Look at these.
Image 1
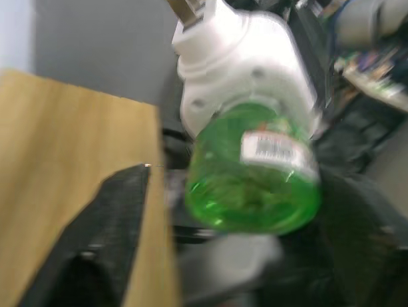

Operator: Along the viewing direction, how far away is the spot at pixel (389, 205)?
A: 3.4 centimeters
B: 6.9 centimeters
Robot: B: 6.9 centimeters
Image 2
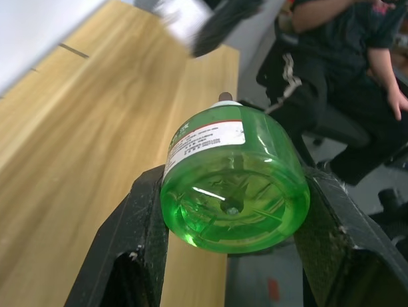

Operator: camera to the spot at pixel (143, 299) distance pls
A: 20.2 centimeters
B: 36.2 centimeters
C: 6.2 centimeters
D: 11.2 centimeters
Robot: C: 6.2 centimeters
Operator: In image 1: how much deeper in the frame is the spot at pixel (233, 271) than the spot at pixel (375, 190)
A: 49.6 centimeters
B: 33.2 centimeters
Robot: B: 33.2 centimeters
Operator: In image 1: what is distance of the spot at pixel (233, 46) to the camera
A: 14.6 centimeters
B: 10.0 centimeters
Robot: B: 10.0 centimeters
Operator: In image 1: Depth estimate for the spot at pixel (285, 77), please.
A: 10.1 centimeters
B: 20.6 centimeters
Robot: A: 10.1 centimeters
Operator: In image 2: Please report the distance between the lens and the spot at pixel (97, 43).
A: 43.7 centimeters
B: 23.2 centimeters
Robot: A: 43.7 centimeters
